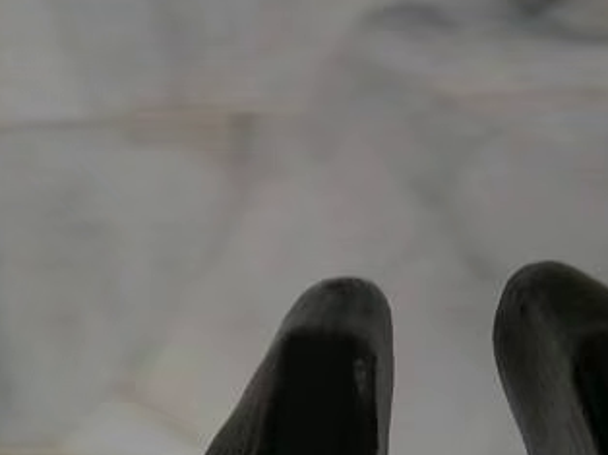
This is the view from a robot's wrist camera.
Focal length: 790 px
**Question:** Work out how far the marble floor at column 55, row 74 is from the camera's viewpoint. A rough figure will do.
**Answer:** 861 millimetres.

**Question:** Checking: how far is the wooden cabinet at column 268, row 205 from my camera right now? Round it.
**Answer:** Wooden cabinet not visible.

